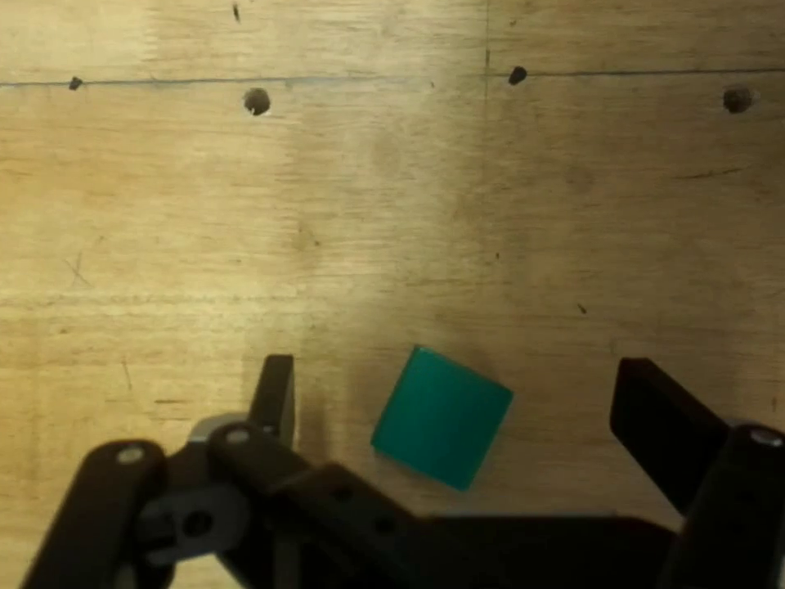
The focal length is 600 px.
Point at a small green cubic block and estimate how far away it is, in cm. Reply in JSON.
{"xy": [442, 419], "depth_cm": 17.8}
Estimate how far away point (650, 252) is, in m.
0.196
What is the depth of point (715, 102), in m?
0.195
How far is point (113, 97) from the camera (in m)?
0.220
